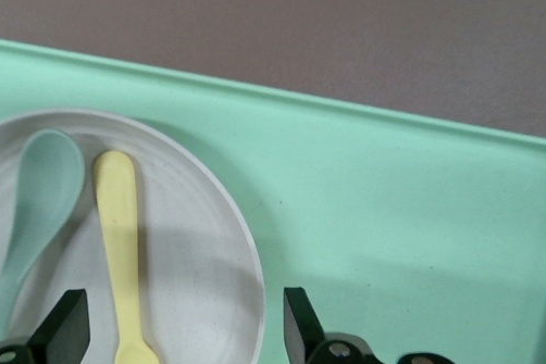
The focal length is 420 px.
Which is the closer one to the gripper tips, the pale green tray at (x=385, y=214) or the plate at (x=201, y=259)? The plate.
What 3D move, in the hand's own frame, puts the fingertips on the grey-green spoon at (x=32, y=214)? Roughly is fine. Left: 3 inches, then up: 1 inch, then forward: 2 inches.
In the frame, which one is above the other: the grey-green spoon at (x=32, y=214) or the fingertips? The grey-green spoon at (x=32, y=214) appears above the fingertips in the frame.
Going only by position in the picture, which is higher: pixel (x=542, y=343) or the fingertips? In the picture, the fingertips appear higher than pixel (x=542, y=343).
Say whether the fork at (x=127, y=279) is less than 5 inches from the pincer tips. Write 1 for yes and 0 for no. 1
